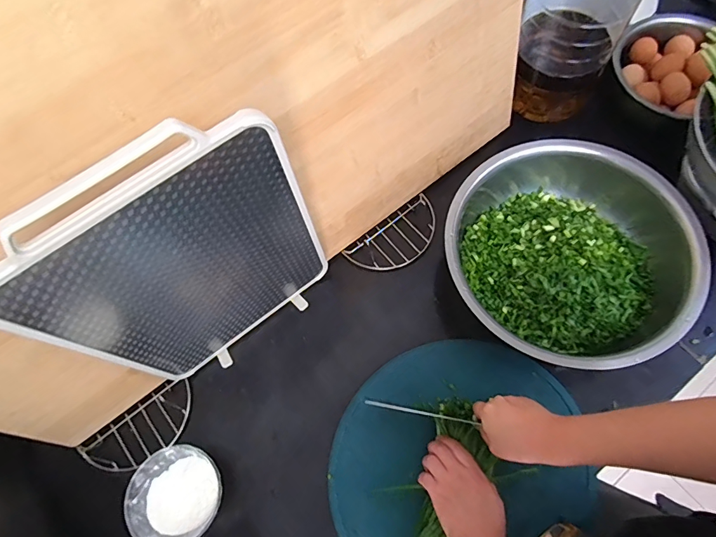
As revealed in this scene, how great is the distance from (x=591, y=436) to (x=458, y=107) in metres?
0.494

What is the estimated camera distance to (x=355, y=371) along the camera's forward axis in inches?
24.15

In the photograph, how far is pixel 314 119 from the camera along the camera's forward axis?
0.505 meters

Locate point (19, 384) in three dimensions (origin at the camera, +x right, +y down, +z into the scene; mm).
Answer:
(-389, 135, 488)

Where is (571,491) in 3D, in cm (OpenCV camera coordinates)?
(29.1, 30.4, 53.6)

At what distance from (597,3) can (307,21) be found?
0.524 metres

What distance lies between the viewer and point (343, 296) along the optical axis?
0.665 m

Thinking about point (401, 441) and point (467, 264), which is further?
point (467, 264)

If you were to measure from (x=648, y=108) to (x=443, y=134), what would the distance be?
0.347 meters

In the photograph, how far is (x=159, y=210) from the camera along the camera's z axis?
0.373m

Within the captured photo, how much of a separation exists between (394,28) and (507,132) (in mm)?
399

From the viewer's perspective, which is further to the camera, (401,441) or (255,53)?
(401,441)

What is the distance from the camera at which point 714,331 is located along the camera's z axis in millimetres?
593

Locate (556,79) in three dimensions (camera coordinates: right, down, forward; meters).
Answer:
(0.334, -0.316, 0.701)

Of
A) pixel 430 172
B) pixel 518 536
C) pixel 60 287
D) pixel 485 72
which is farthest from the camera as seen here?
pixel 430 172

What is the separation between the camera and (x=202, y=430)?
606 mm

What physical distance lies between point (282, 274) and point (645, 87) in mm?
670

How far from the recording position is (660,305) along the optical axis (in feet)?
1.891

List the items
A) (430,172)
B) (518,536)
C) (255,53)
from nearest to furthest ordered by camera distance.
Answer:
(255,53)
(518,536)
(430,172)

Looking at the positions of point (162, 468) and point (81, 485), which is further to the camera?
point (81, 485)

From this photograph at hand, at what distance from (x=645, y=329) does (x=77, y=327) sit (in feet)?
2.306

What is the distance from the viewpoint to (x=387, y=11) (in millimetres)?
475

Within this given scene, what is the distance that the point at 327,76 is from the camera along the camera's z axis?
1.588ft
